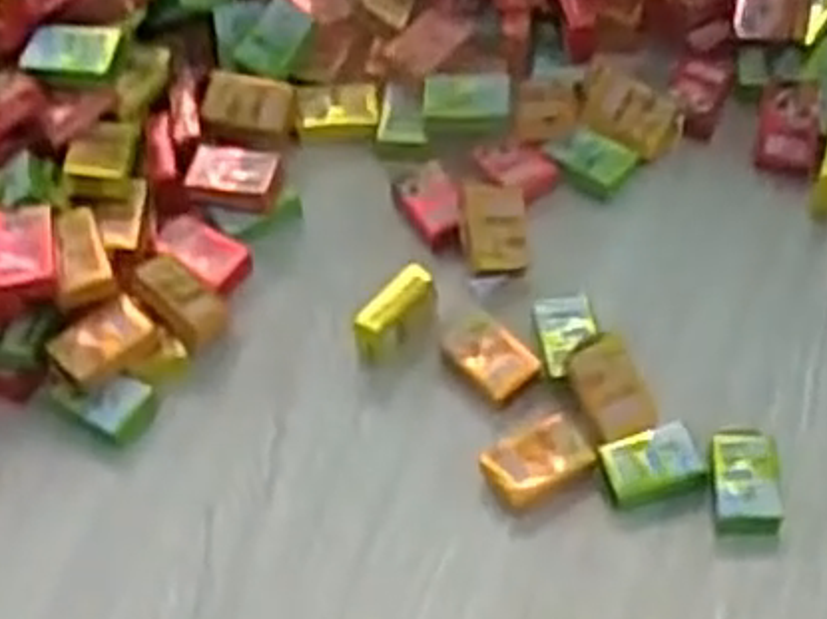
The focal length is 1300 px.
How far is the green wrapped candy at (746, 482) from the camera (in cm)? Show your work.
Edge pixels: (742, 428), (750, 534)
Real size ~ 2.7 cm
Apparent size = sqrt((750 - 742)**2 + (534 - 428)**2) = 106 px
Depth = focal length * real size / apparent size = 1300 * 2.7 / 106 = 33.1 cm
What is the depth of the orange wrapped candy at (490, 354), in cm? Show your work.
Edge pixels: (451, 322), (525, 389)
Real size ~ 2.7 cm
Apparent size = sqrt((525 - 451)**2 + (389 - 322)**2) = 100 px
Depth = focal length * real size / apparent size = 1300 * 2.7 / 100 = 35.1 cm
